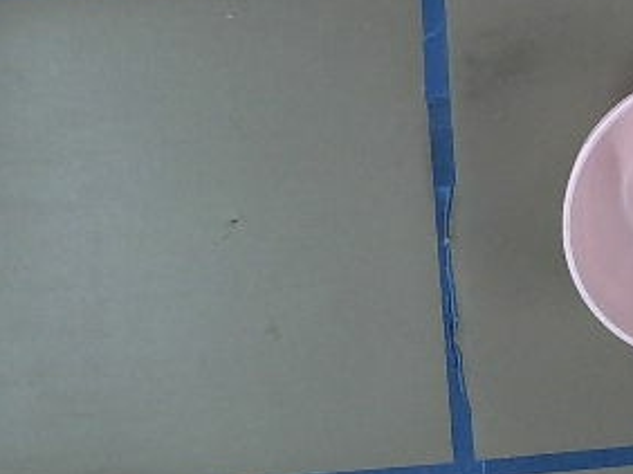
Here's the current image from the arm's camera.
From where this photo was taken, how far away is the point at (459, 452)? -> Depth: 48.6 cm.
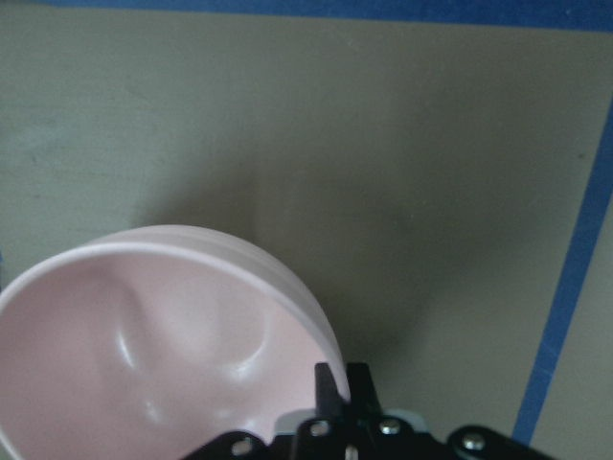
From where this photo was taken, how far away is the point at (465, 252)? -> Depth: 17.4 cm.
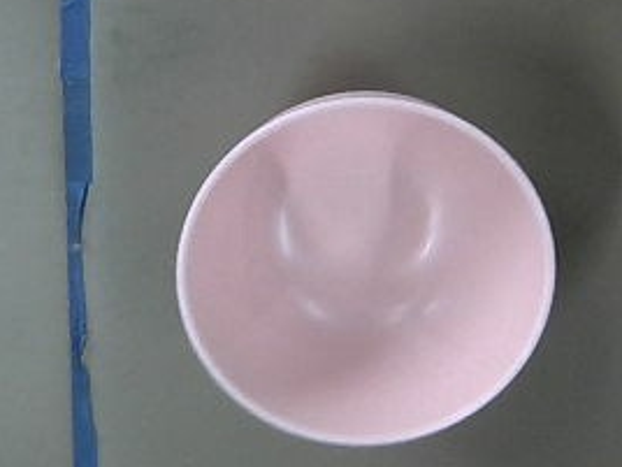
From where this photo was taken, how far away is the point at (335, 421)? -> Depth: 36.9 cm.
